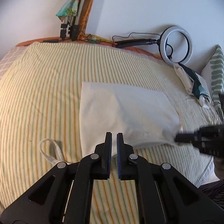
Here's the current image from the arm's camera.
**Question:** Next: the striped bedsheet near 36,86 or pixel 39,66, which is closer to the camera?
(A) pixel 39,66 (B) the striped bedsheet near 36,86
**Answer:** B

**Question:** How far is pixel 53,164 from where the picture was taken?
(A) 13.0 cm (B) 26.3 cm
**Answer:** A

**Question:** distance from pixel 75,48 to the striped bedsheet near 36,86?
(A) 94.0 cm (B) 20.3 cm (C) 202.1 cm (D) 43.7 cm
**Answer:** B

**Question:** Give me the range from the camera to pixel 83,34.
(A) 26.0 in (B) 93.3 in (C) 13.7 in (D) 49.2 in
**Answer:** C

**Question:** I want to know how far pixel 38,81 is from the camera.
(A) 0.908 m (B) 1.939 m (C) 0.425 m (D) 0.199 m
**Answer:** D

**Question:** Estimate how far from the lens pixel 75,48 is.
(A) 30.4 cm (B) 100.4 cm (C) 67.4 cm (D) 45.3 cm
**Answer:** A

